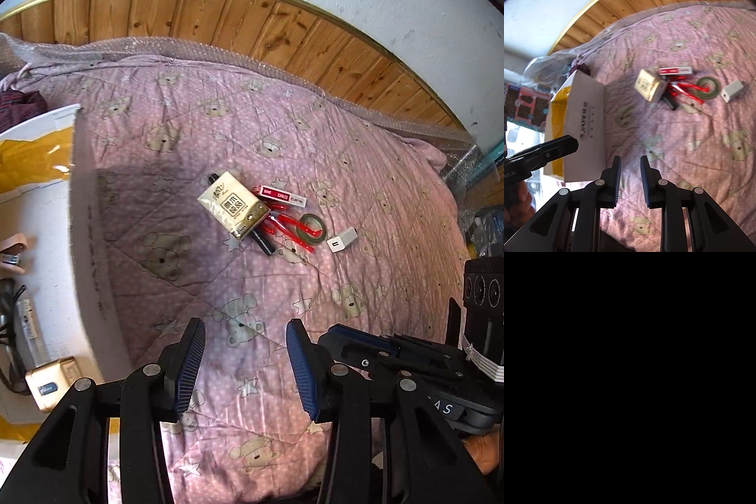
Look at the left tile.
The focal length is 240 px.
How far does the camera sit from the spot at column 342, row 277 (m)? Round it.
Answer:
0.35 m
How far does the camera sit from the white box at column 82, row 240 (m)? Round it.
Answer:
0.15 m
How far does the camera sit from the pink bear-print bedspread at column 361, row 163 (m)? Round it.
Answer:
0.48 m
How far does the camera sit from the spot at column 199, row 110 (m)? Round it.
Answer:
0.36 m
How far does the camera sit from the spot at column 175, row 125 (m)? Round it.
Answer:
0.34 m
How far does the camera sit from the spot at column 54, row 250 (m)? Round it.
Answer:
0.22 m
